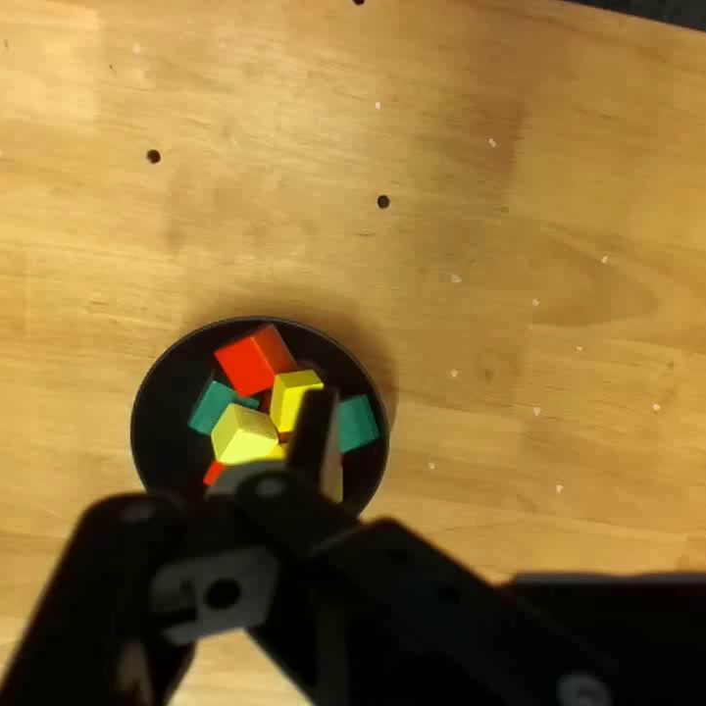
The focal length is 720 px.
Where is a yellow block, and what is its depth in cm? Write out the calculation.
Pixel: (282, 393)
Edge pixels: (271, 421), (307, 370)
Size in pixels = sqrt((307 - 271)^2 + (421 - 370)^2) = 62 px
True size ≈ 4.3 cm
Distance from the camera = focal length * true size / size in pixels = 720 * 4.3 / 62 = 49.9 cm
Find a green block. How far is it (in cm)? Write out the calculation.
Pixel: (356, 420)
Edge pixels: (346, 399), (361, 446)
Size in pixels = sqrt((361 - 346)^2 + (446 - 399)^2) = 49 px
True size ≈ 3.6 cm
Distance from the camera = focal length * true size / size in pixels = 720 * 3.6 / 49 = 52.9 cm
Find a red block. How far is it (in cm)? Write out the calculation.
Pixel: (256, 359)
Edge pixels: (228, 377), (287, 347)
Size in pixels = sqrt((287 - 228)^2 + (377 - 347)^2) = 66 px
True size ≈ 4.4 cm
Distance from the camera = focal length * true size / size in pixels = 720 * 4.4 / 66 = 48.0 cm
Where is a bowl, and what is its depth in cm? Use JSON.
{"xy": [174, 452], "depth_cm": 52.7}
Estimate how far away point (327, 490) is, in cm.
13.6
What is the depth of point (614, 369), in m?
0.554
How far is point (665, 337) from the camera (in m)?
0.550
